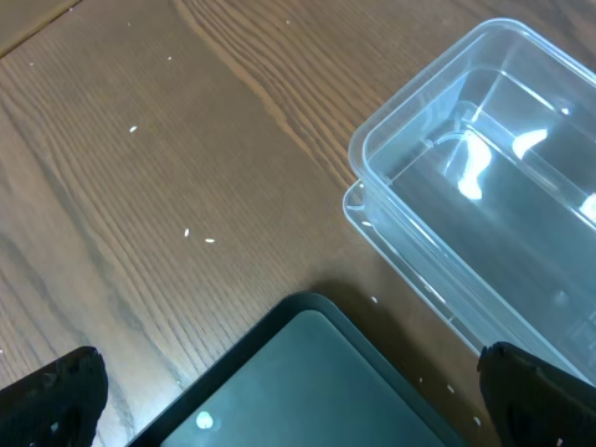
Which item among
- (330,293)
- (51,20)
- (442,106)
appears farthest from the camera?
(51,20)

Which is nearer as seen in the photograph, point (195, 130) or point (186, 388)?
point (186, 388)

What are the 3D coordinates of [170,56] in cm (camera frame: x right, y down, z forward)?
(-12.3, -16.1, 38.4)

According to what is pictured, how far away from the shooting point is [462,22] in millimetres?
365

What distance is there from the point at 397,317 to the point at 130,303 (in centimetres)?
20.9

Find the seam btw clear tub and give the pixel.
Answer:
(535, 212)

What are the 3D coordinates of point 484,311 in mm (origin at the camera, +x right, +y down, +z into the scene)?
(103, 48, 224)

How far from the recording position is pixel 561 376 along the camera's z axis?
0.073m

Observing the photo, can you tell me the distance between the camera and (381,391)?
0.285 m

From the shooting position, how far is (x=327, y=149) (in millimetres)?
342

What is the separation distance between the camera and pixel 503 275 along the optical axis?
0.301 metres

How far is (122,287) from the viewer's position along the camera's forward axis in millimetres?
325

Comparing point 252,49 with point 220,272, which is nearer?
point 220,272

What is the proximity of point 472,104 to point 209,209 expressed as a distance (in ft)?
0.733

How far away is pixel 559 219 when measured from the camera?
1.007 ft

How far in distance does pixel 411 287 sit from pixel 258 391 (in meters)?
0.136

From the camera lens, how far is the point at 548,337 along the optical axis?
28.6cm

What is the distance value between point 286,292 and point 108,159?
7.94 inches
